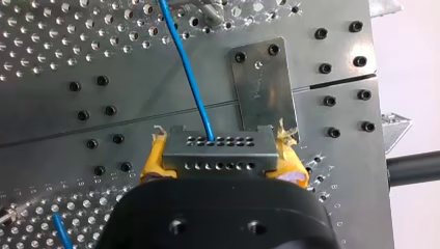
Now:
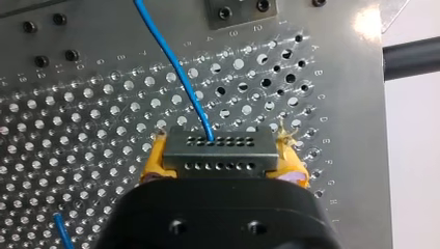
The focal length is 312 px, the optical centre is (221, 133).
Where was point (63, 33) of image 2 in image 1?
[119, 148]
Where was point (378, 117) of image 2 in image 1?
[386, 220]
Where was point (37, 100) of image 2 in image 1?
[91, 199]
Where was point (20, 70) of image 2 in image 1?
[78, 175]
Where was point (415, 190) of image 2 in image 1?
out of view
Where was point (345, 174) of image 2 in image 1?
out of view
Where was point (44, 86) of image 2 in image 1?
[98, 189]
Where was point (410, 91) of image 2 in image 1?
[413, 196]
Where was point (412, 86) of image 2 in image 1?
[414, 192]
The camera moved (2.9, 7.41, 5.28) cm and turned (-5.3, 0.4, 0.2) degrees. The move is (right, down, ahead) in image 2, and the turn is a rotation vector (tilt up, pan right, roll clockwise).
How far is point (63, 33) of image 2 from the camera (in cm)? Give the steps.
Same point in image 1: (119, 148)
Lens distortion: small
Without the rotation = (119, 148) rotated by (5.3, -0.4, -0.2) degrees = (117, 119)
Disparity in y = 119 - 33 = 86 px
Pixels from centre = 119 - 133 = -14 px
Depth = (focal length · move down - pixels from centre · move ahead) / disparity = (312 · 7.41 - (-14) · 5.28) / 86 = (2311.92 - (-73.92)) / 86 = 2385.84 / 86 = 27.7 cm
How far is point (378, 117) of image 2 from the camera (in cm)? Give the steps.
Same point in image 1: (386, 220)
Lens distortion: small
Without the rotation = (386, 220) rotated by (5.3, -0.4, -0.2) degrees = (380, 189)
Disparity in y = 189 - 117 = 72 px
Pixels from centre = 189 - 133 = 56 px
Depth = (focal length · move down - pixels from centre · move ahead) / disparity = (312 · 7.41 - 56 · 5.28) / 72 = (2311.92 - 295.68) / 72 = 2016.24 / 72 = 28.0 cm
